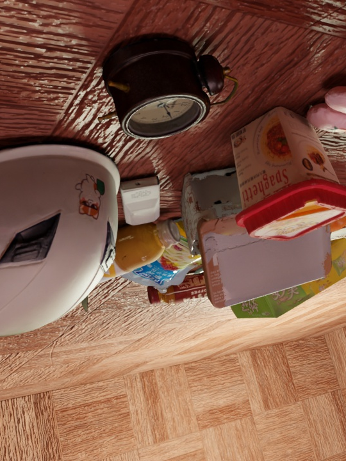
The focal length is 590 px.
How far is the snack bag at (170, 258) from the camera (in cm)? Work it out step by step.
Opposite edges: (181, 220), (125, 278)
Real span across the view ≈ 13.4 cm
Apparent span = √((181 - 125)² + (278 - 220)²) = 81 px
Depth = focal length · real span / apparent span = 590 · 13.4 / 81 = 97.6 cm
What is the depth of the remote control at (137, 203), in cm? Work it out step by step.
Opposite edges: (140, 178), (140, 224)
Real span across the view ≈ 6.1 cm
Apparent span = 224 - 178 = 46 px
Depth = focal length · real span / apparent span = 590 · 6.1 / 46 = 78.2 cm
